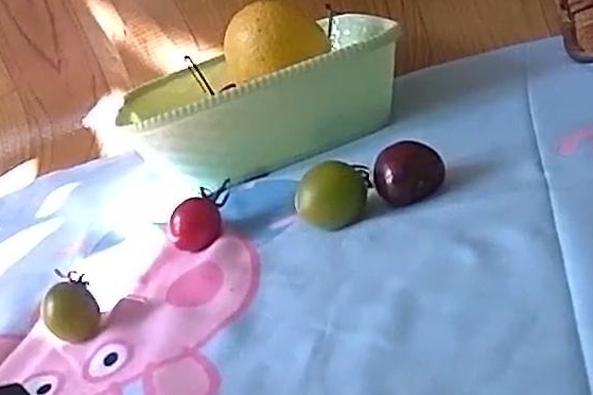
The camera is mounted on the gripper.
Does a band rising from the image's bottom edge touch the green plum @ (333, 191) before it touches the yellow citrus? Yes.
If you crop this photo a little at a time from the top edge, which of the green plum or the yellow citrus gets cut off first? The yellow citrus.
